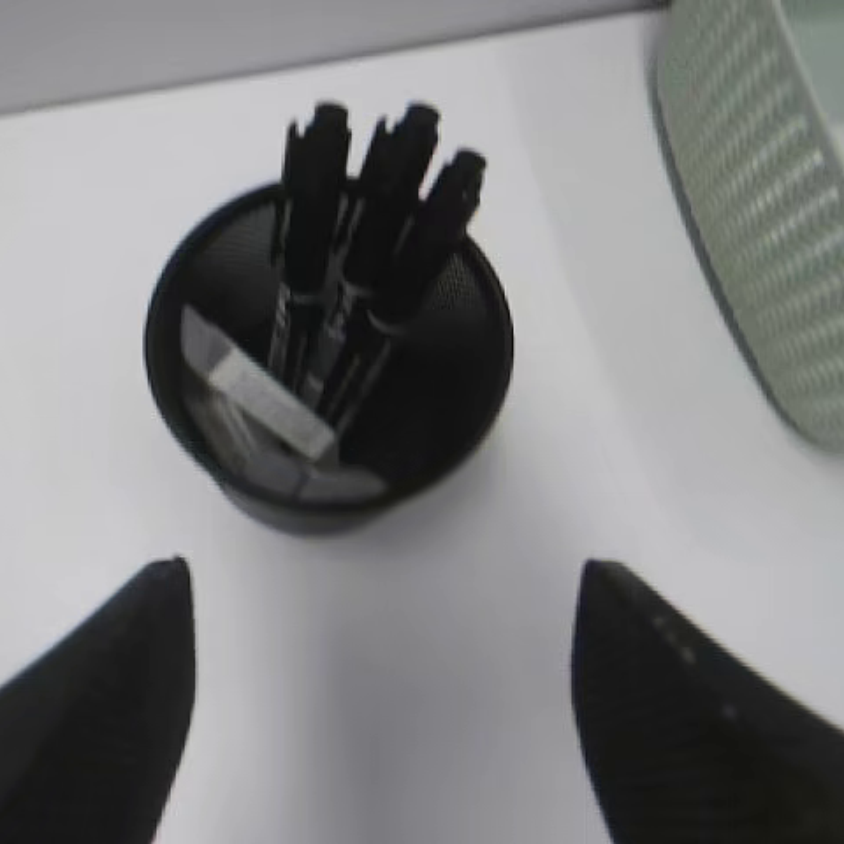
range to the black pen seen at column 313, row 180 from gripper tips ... 92 mm.
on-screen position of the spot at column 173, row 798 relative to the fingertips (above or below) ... Below.
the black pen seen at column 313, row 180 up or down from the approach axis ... Up.
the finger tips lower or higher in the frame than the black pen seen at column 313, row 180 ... Lower.
